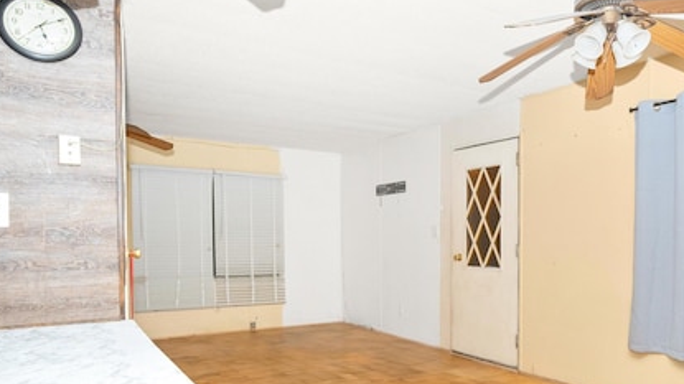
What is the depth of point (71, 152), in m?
1.910
